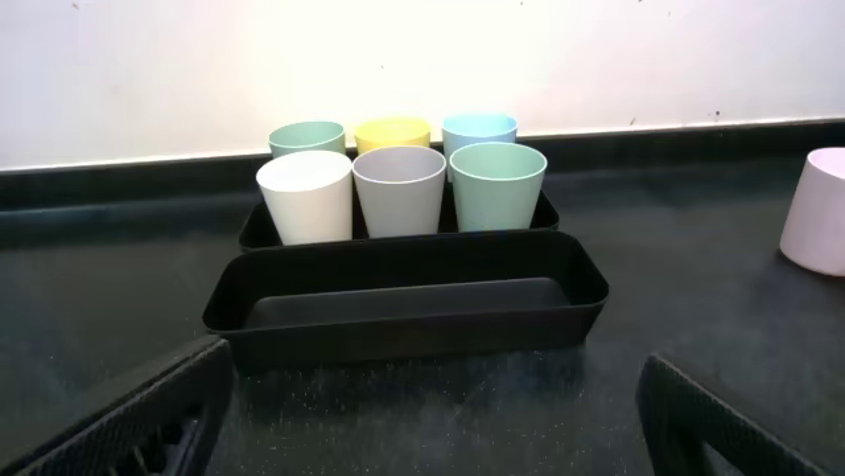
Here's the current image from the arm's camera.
How long is the empty black tray please?
A: 145 mm
B: 77 mm
C: 41 mm
D: 272 mm
=> D
From the camera, how far is the empty black tray?
A: 450 mm
B: 728 mm
C: 278 mm
D: 172 mm
=> C
